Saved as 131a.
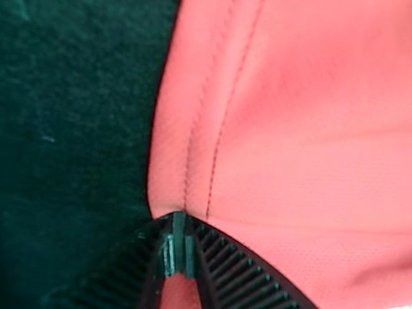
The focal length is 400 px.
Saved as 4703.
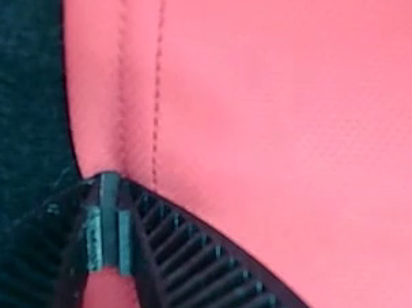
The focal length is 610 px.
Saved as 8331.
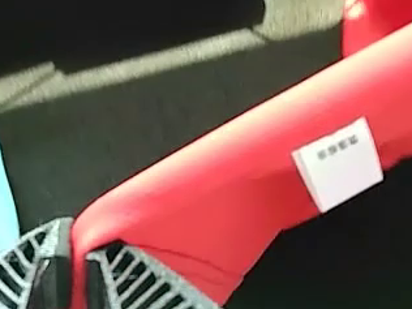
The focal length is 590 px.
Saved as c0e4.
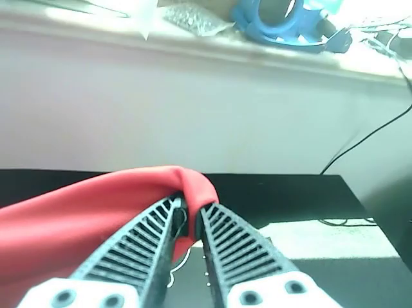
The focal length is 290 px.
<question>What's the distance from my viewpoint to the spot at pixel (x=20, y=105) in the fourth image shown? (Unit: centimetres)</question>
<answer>40.9</answer>
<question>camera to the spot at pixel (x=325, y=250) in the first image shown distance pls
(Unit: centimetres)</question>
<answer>15.0</answer>
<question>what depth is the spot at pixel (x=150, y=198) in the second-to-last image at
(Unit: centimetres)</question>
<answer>14.0</answer>
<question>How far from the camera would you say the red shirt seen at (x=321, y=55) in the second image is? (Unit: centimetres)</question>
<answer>13.1</answer>
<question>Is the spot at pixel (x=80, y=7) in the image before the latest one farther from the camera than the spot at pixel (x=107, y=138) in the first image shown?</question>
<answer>yep</answer>
